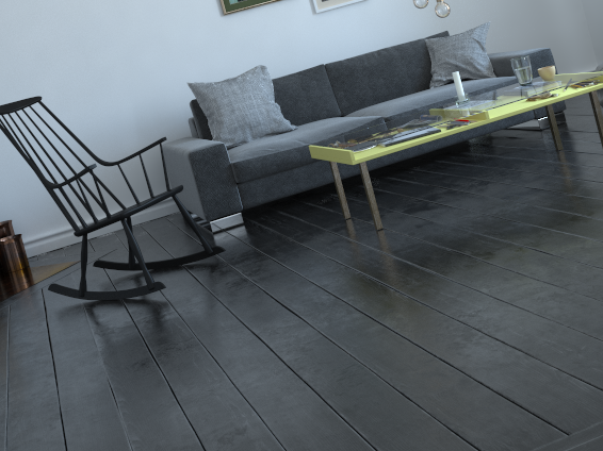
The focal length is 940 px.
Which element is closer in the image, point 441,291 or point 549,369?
point 549,369

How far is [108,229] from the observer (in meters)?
6.25

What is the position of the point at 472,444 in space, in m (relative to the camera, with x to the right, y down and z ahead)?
(0.38, 0.48, 2.20)

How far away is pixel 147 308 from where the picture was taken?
13.4 ft

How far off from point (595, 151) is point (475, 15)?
2.35 meters

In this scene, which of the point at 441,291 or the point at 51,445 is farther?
the point at 441,291

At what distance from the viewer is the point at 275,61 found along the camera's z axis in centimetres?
647

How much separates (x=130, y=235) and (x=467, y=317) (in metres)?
1.80

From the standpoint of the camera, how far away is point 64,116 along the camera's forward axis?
6.09 meters

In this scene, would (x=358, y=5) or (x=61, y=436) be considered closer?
(x=61, y=436)

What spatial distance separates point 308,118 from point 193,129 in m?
0.76

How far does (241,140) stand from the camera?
5738mm

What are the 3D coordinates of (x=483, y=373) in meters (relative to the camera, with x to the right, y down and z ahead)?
(0.47, 0.38, 2.55)

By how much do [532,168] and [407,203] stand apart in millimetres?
663

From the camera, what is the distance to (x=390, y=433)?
7.72 ft

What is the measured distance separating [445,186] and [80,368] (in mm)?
2240

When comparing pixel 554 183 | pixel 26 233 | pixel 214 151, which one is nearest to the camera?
pixel 554 183

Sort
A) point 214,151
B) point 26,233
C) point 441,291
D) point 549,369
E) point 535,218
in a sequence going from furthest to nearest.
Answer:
point 26,233, point 214,151, point 535,218, point 441,291, point 549,369

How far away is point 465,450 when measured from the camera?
218 cm

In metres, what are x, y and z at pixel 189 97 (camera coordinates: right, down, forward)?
(-0.77, -0.87, 6.32)

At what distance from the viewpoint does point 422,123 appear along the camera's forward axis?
33.1 ft

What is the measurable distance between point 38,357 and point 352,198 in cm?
213

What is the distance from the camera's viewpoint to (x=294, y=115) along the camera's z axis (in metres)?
6.09
